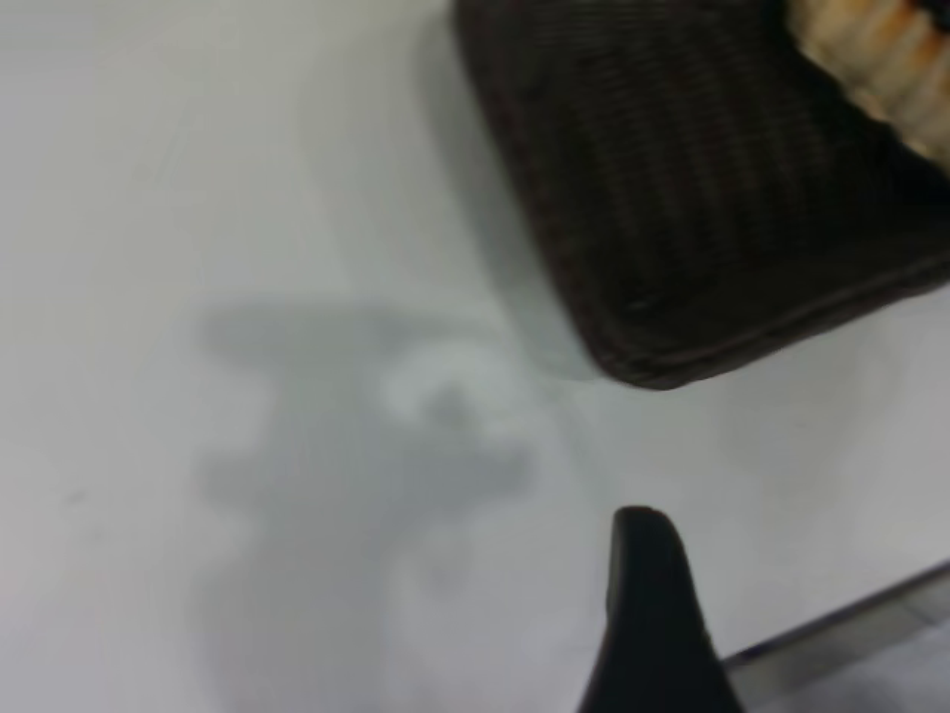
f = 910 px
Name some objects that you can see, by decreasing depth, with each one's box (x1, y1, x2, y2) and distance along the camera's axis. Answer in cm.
1. dark brown woven basket: [457, 0, 950, 389]; 47.1 cm
2. beige ridged object: [788, 0, 950, 174]; 44.7 cm

